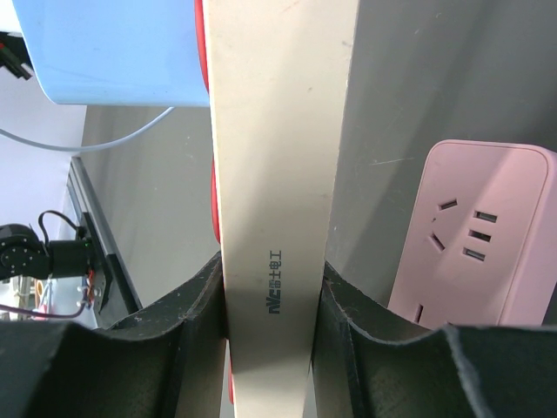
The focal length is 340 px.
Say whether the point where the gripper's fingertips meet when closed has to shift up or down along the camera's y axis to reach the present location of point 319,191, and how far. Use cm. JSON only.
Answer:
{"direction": "up", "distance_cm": 2.5}

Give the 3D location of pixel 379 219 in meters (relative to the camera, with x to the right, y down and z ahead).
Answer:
(0.051, 0.004, 0.173)

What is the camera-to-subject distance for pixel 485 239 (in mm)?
108

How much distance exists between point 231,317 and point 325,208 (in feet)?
0.16

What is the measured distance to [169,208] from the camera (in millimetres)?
364

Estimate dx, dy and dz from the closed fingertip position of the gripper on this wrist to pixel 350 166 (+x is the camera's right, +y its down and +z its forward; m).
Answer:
(0.043, -0.045, 0.038)

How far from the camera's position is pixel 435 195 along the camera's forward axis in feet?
0.41

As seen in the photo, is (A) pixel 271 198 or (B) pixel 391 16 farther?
(B) pixel 391 16

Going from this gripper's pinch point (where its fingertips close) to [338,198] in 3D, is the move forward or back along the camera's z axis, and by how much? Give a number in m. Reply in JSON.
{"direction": "forward", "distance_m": 0.044}

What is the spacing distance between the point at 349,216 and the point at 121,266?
40.3 cm

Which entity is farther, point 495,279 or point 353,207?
point 353,207

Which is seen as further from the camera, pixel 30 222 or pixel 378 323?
pixel 30 222

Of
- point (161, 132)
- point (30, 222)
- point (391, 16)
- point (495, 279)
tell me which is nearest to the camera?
point (495, 279)

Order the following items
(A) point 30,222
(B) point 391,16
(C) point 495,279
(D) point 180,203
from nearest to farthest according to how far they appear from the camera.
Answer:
(C) point 495,279, (B) point 391,16, (D) point 180,203, (A) point 30,222

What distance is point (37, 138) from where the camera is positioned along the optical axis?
709 mm

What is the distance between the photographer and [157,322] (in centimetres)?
7.4

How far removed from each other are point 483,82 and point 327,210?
0.337 ft

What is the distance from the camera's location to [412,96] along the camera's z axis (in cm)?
16.0

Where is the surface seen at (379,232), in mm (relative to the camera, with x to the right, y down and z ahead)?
(51, 10, 173)

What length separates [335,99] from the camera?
7.1 centimetres

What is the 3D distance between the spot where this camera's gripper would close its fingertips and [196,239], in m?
0.18

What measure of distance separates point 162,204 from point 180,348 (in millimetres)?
335

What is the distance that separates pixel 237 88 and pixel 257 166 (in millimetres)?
18

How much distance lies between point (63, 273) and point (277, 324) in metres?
0.56

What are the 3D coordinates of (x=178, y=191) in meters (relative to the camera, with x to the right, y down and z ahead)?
(-0.102, -0.021, 0.348)

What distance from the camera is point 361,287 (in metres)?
0.18

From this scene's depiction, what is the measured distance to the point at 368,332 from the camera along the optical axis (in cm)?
6.8
